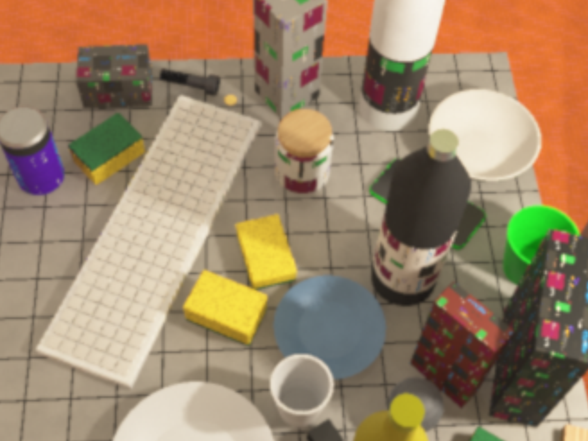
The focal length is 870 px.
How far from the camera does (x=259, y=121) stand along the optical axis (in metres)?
1.275

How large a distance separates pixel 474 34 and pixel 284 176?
4.336ft

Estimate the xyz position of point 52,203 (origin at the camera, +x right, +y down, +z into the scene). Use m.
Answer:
(-0.334, -0.024, 1.211)

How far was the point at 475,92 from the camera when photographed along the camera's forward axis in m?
1.277

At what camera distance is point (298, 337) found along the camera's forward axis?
111.4 cm

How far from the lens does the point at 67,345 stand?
1088 millimetres

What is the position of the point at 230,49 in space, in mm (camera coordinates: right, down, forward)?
(-167, -450, 2297)

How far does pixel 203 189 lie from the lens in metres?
1.213

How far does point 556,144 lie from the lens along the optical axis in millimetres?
2170

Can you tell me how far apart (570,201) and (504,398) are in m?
1.177

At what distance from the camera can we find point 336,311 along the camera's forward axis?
1.135m

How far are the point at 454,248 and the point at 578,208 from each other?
1.001 meters

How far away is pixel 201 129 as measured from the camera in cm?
126.0

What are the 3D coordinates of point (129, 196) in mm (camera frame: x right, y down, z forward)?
(-225, -33, 1200)

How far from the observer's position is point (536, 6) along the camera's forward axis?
240.6 centimetres
